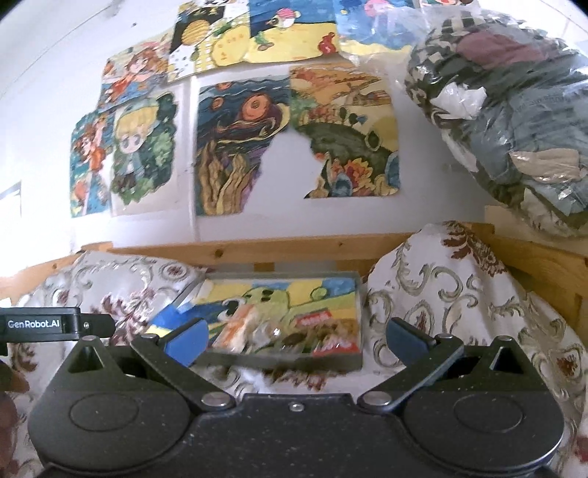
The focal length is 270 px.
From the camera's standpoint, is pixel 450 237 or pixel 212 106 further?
pixel 212 106

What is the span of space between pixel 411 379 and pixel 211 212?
27.08 inches

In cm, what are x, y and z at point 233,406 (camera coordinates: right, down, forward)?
(-1.4, 3.4, 5.4)

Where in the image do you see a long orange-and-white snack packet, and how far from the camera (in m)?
[235,329], 0.403 m

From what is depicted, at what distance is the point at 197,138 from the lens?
2.151 ft

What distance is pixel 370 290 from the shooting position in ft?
1.57

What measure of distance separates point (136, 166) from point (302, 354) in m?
0.71

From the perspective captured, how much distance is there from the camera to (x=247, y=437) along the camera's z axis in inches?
1.73

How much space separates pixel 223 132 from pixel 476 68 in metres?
0.60

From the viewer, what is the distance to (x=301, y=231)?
67.4 centimetres

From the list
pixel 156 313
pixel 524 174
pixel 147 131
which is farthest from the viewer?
pixel 147 131

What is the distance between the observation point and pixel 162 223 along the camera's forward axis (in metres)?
0.70

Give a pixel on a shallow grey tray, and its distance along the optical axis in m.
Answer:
(279, 361), 0.341 m

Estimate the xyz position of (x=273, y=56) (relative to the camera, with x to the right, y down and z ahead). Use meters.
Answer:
(-0.063, -0.526, 0.594)

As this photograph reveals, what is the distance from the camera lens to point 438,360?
0.07m

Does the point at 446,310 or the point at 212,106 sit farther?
the point at 212,106

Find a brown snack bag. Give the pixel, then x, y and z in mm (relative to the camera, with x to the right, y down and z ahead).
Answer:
[330, 336], at (43, 109, 346)

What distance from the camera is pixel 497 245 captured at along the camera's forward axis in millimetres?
494

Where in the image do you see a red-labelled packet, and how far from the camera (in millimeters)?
(314, 319), 432 millimeters

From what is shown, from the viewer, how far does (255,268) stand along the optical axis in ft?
2.08

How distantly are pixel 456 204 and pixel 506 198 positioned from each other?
0.831ft

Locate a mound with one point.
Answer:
(459,294)
